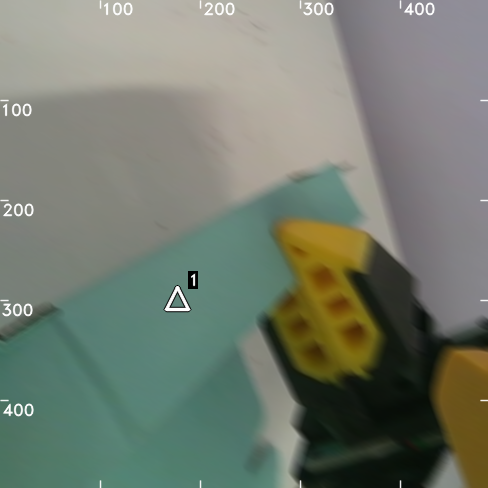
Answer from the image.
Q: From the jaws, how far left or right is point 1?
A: left by 8 millimetres
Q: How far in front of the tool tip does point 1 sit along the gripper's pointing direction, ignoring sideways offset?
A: 42 millimetres
